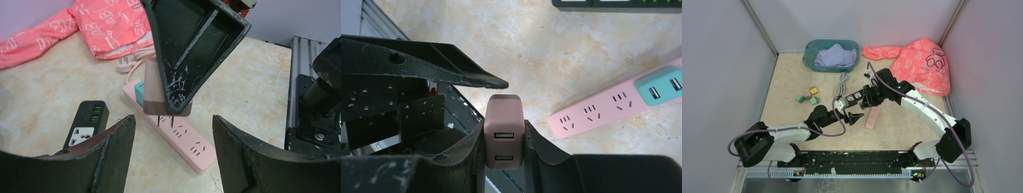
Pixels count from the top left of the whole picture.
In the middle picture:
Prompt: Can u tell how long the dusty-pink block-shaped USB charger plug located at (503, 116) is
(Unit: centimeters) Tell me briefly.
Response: Maybe 5.5 cm.

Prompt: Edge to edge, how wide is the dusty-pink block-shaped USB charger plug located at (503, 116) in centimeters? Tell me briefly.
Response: I'd estimate 2.5 cm.

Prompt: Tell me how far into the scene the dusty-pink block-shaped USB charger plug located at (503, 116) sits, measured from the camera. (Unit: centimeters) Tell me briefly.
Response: The camera is 11.1 cm from the dusty-pink block-shaped USB charger plug located at (503, 116).

